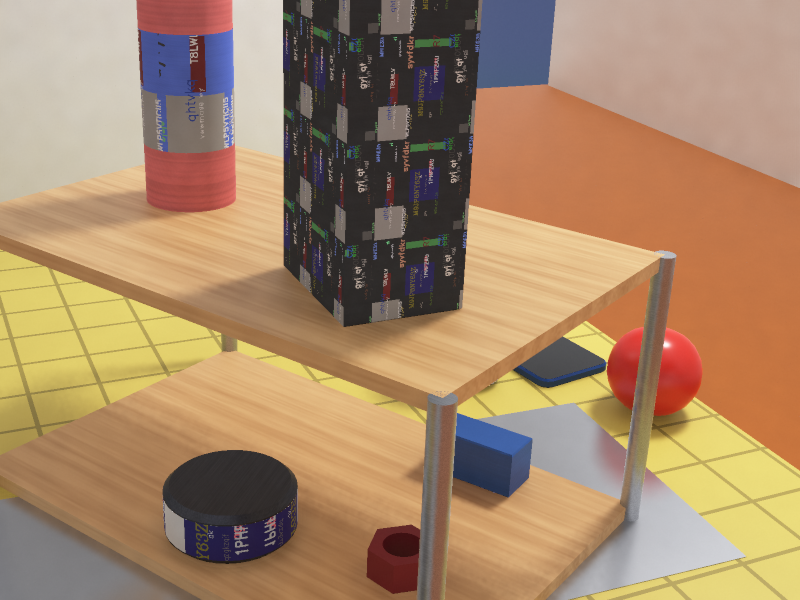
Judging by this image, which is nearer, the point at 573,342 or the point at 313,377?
the point at 313,377

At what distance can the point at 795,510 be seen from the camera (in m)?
0.784

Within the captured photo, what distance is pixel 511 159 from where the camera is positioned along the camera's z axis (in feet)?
15.123

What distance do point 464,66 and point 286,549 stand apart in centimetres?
32.9

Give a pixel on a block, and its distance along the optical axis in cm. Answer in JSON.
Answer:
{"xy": [490, 456], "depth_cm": 76.2}

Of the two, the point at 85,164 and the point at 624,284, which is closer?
the point at 624,284

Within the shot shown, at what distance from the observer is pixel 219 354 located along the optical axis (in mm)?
953

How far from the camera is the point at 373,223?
21.98 inches

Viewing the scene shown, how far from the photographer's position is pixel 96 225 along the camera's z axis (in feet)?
2.304

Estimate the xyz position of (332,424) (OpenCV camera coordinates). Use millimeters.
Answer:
(-51, 95, 850)

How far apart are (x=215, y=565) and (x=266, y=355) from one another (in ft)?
1.039

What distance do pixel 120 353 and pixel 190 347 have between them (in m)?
0.060

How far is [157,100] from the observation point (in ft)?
2.320

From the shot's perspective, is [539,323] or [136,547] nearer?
[539,323]

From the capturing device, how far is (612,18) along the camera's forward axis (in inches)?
211.89

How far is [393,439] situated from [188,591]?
0.213 meters

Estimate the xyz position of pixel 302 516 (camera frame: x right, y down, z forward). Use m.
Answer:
(-0.064, 0.143, 0.735)

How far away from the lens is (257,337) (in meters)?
0.569
